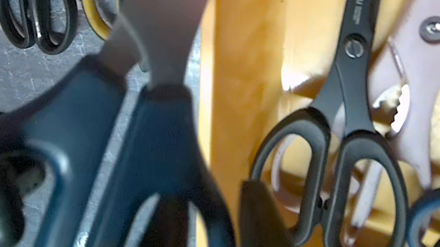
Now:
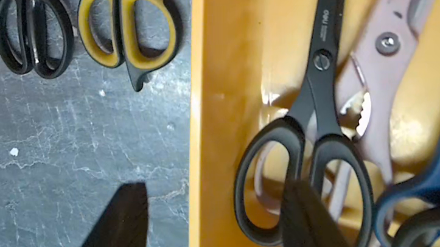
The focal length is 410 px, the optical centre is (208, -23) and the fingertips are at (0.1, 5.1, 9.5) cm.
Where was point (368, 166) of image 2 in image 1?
[403, 168]
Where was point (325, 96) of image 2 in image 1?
[356, 87]
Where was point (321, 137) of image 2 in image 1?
[349, 133]
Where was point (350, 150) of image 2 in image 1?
[383, 149]
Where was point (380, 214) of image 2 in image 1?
[415, 221]
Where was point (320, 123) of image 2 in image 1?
[349, 117]
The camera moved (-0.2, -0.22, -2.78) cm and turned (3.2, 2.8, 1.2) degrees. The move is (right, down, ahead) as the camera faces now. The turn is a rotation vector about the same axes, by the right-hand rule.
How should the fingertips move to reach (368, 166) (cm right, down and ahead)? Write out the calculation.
In image 1: (403, 168)
Lens distortion: small
Corrected for the turn = (403, 168) rotated by (-3.2, -2.8, -1.2) degrees = (388, 188)
Disparity in y = 188 - 166 = 22 px
Pixels from centre = 188 - (-23) = 211 px
Depth = (focal length × move down - pixels from centre × move ahead) / disparity = (410 × (-0.22) - 211 × (-2.78)) / 22 = (-90.2 - (-586.58)) / 22 = 496.38 / 22 = 22.6 cm
Right of the camera ≈ 8.8 cm
Down from the camera ≈ 9.8 cm
Offset = (right, down, depth) - fingertips = (8.8, 9.8, 22.6) - (0.1, 5.1, 9.5) = (8.7, 4.7, 13.1) cm
Is that point where the fingertips would close? no
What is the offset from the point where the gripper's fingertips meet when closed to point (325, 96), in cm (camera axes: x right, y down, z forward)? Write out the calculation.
In image 1: (356, 87)
Lens distortion: small
Corrected for the turn = (356, 87) rotated by (-3.2, -2.8, -1.2) degrees = (338, 107)
Disparity in x = 338 - 325 = 13 px
Pixels from centre = 338 - 208 = 130 px
Depth = (focal length × move right - pixels from centre × move ahead) / disparity = (410 × (-0.2) - 130 × (-2.78)) / 13 = (-82 - (-361.4)) / 13 = 279.4 / 13 = 21.5 cm
Right of the camera ≈ 6.1 cm
Down from the camera ≈ 5.8 cm
Offset = (right, down, depth) - fingertips = (6.1, 5.8, 21.5) - (0.1, 5.1, 9.5) = (6.0, 0.7, 12.0) cm
Is that point where the fingertips would close? no
